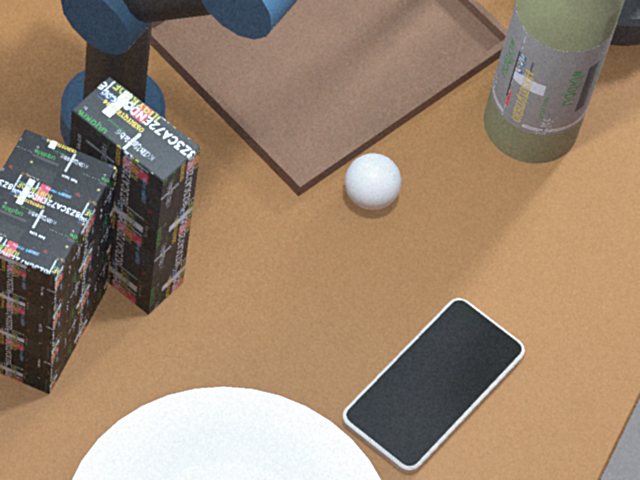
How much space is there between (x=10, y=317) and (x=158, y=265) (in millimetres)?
122

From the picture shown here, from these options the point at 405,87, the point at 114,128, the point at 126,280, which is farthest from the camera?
the point at 405,87

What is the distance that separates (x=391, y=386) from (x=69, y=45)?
1.262ft

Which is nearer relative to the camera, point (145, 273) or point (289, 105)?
point (145, 273)

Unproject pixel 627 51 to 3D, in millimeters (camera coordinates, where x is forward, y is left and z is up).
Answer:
(2158, -247, 152)

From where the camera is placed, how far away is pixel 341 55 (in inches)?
83.52

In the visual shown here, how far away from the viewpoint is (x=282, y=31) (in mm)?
2127

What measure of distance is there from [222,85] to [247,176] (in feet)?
0.275

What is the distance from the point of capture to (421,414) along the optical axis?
195.5 centimetres

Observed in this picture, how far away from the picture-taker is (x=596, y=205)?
2077 mm

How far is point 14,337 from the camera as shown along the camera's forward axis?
1.889 meters

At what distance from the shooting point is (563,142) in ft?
6.812

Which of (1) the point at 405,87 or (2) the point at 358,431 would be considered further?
(1) the point at 405,87

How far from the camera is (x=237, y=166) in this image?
6.757 feet

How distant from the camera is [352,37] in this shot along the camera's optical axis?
2132mm

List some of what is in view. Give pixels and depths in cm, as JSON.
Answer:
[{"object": "box", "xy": [51, 254], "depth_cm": 180.4}, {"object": "phone", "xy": [433, 385], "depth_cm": 196.9}]

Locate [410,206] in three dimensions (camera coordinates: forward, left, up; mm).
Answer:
(2058, -69, 26)

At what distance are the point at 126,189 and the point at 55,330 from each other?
0.110m
